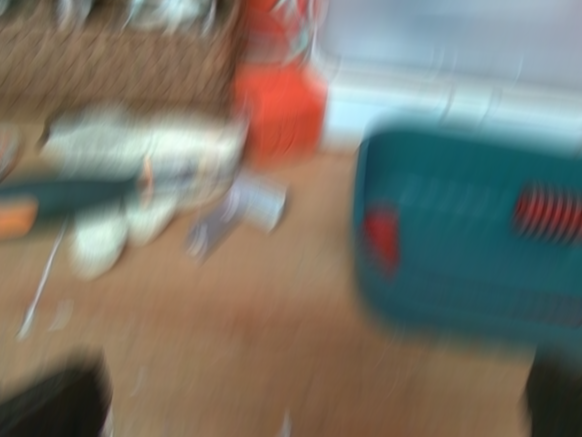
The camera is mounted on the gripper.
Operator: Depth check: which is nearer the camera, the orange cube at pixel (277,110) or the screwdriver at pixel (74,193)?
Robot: the screwdriver
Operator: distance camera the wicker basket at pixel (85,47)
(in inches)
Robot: 14.2 in
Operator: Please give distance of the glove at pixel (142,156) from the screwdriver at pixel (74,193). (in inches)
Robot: 2.8 in
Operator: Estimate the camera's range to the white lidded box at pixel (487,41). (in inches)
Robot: 13.3 in
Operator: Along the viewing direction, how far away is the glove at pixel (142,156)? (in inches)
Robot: 14.2 in
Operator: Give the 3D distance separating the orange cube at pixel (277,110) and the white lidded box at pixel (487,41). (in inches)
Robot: 6.7 in
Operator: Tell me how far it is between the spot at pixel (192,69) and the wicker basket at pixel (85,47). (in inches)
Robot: 3.3 in
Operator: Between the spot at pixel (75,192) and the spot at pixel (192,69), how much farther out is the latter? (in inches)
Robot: 2.8 in
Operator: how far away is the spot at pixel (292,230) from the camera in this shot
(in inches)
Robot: 13.4 in
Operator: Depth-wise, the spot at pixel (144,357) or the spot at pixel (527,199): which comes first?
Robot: the spot at pixel (144,357)
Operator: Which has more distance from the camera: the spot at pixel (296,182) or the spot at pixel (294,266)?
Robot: the spot at pixel (296,182)
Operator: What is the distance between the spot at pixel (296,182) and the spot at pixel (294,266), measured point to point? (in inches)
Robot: 3.4 in
